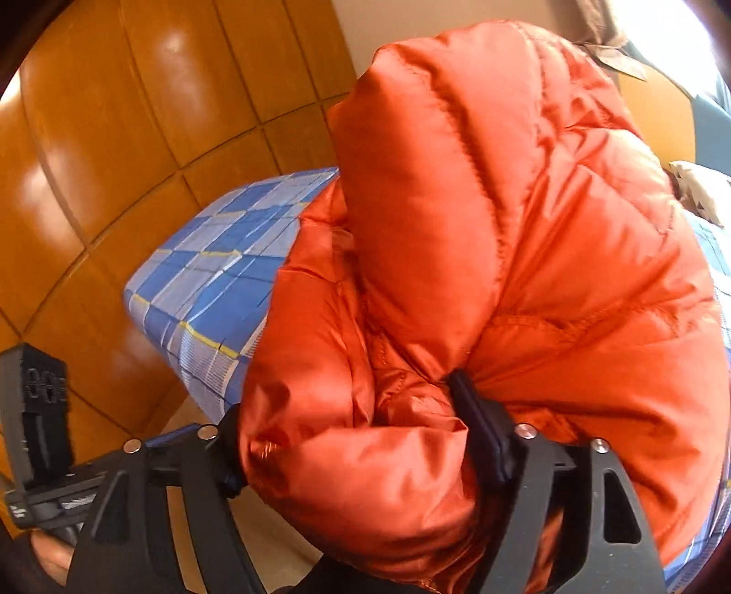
Which is the closer of the two, the surface at (243, 294) or the surface at (259, 133)?
Answer:
surface at (243, 294)
Give the depth of the surface at (257, 515) relative to the camera. (Unit: mm) Number only.
Answer:
618
How far are the surface at (267, 190) and the surface at (155, 151) from each other (mm)? Number only.
Answer:
473
If you stretched a string from the surface at (257, 515) straight to the surface at (217, 352), how long would it be (mm)? Number only.
Answer:
649
Let me check the distance from the surface at (277, 148) to the surface at (243, 294). (Unit: mm) Number only.
Answer:
968
Let me know how far beyond the surface at (217, 352) the surface at (267, 190) sits along the viewing direction. (Unit: mm) Number only.
Answer:
380
Which has more distance from the camera: the surface at (277, 148) or the surface at (155, 151)?
Answer:
surface at (277, 148)
